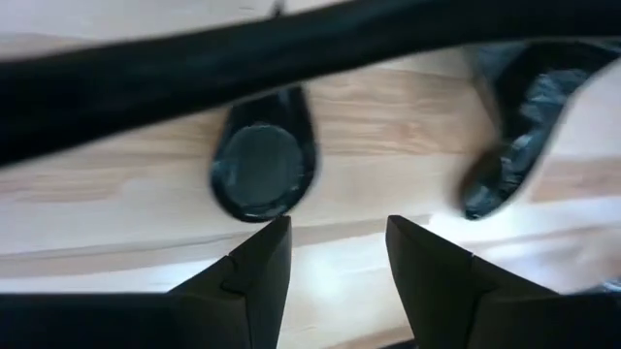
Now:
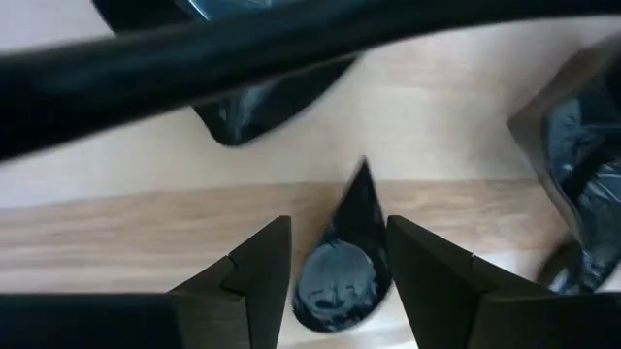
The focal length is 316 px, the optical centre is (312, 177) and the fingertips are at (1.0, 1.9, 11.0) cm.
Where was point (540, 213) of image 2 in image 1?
[469, 116]
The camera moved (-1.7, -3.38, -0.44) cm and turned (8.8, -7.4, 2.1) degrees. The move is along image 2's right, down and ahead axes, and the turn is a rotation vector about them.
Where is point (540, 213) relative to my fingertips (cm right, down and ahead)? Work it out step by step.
Match in image 1: (469, 116)
Lens distortion: small
Corrected for the turn = (469, 116) rotated by (-8.8, 7.4, -2.1) degrees = (518, 156)
Shift in y = 156 - 213 = -57 px
Pixels from centre = 156 - 177 = -21 px
Depth = (focal length * move down - pixels from centre * move ahead) / shift = (316 * (-3.38) - (-21) * (-0.44)) / (-57) = (-1068.08 - 9.24) / (-57) = -1077.32 / (-57) = 18.9 cm
Right of the camera ≈ 13.9 cm
Down from the camera ≈ 2.2 cm
Offset = (right, down, depth) - fingertips = (13.9, 2.2, 18.9) - (1.0, 1.9, 11.0) = (12.9, 0.3, 7.9) cm
Between the fingers? no
